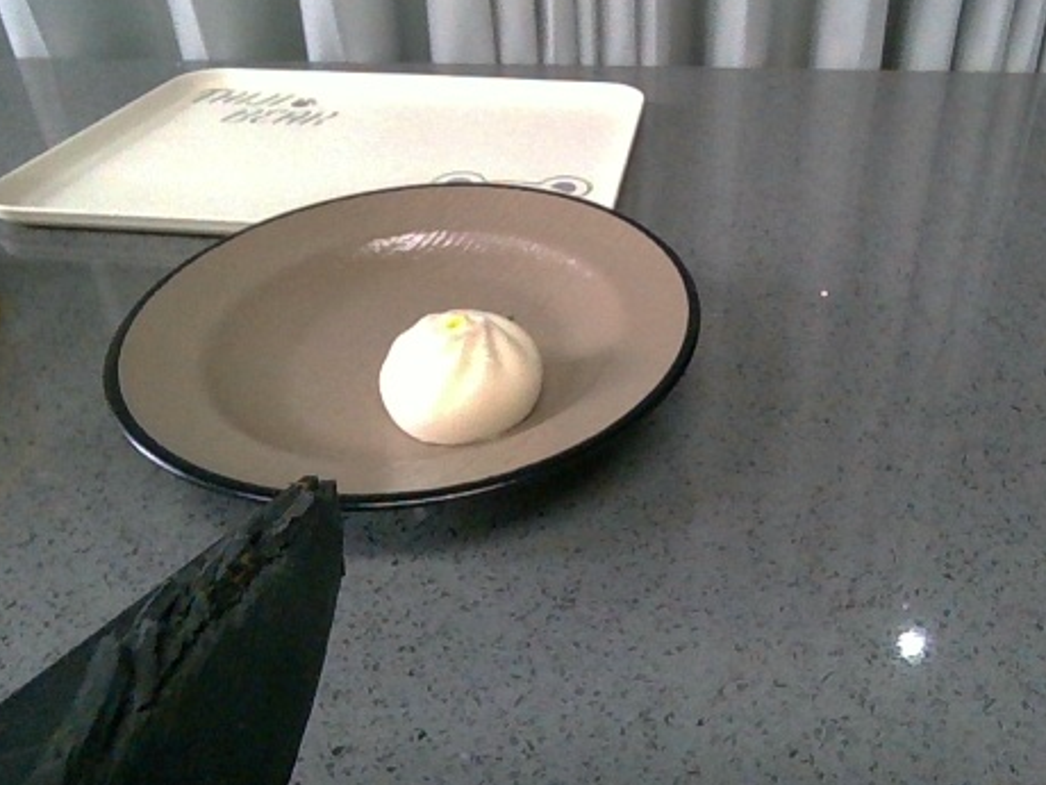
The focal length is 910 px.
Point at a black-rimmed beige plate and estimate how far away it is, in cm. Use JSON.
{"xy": [242, 369], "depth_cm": 35.8}
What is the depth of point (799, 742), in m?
0.25
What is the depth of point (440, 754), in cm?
24.5
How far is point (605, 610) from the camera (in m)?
0.29
